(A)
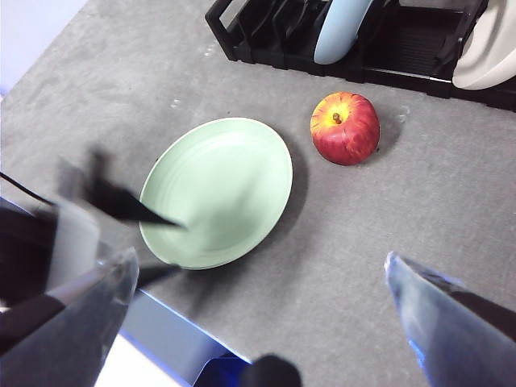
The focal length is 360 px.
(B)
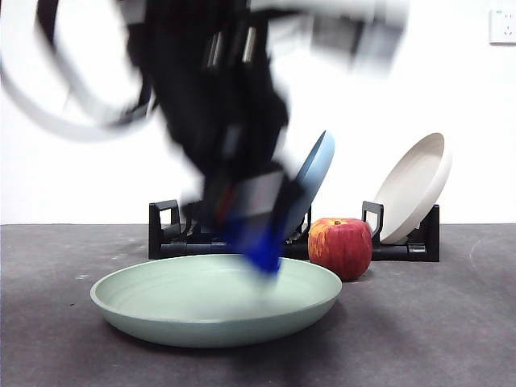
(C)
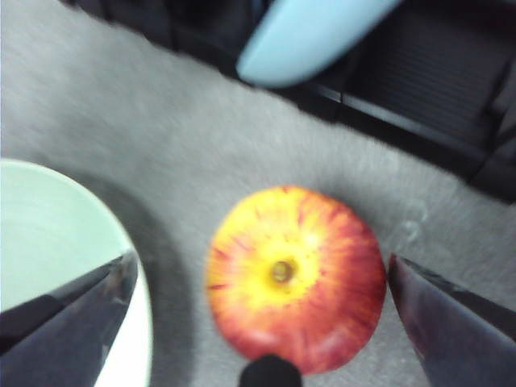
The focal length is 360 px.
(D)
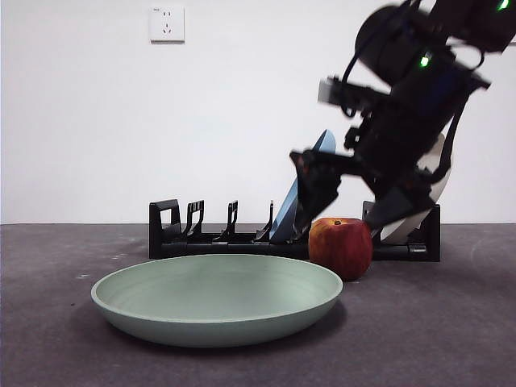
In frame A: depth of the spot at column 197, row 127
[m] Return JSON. {"result_m": 0.482}
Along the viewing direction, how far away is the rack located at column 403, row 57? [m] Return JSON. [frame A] {"result_m": 0.438}
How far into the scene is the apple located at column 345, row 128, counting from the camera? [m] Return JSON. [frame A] {"result_m": 0.351}
